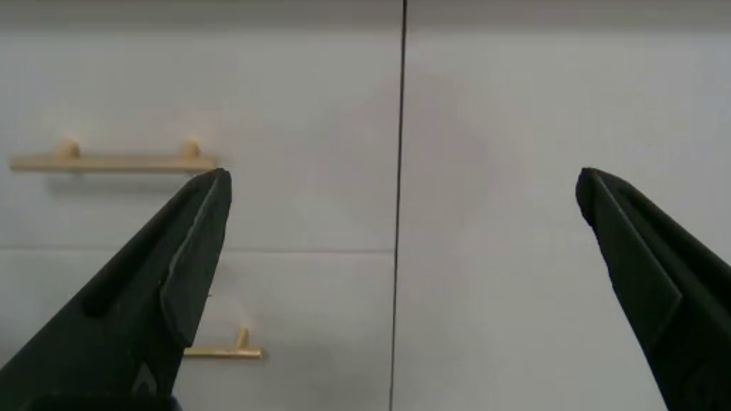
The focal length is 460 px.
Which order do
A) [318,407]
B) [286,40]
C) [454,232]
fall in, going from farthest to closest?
[318,407] > [454,232] > [286,40]

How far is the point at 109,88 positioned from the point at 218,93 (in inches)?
2.97

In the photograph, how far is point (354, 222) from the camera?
1.359ft

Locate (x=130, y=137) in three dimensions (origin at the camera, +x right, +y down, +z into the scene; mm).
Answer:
(-179, -52, 351)

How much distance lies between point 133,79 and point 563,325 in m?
0.490

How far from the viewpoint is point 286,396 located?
60.8 centimetres

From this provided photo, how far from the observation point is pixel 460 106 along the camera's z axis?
0.341 m

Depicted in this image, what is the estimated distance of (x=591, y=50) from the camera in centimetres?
31.1

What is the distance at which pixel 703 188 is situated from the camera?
0.394m

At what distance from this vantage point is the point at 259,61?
31.4 cm

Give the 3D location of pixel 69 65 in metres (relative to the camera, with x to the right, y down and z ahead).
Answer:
(-0.202, -0.096, 0.312)

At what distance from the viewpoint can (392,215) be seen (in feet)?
1.349

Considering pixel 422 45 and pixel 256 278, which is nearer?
pixel 422 45

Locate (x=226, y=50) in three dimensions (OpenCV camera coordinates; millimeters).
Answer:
(-94, -105, 308)

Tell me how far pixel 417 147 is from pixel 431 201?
2.29 inches

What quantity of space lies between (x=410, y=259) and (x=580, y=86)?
0.214 meters

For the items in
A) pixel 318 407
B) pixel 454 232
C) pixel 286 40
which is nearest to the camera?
pixel 286 40

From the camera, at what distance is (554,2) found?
11.34 inches

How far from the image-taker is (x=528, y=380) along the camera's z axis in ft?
1.964

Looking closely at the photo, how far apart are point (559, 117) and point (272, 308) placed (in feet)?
1.092

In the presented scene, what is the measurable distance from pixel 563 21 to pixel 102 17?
0.299 meters

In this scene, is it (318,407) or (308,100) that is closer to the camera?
(308,100)
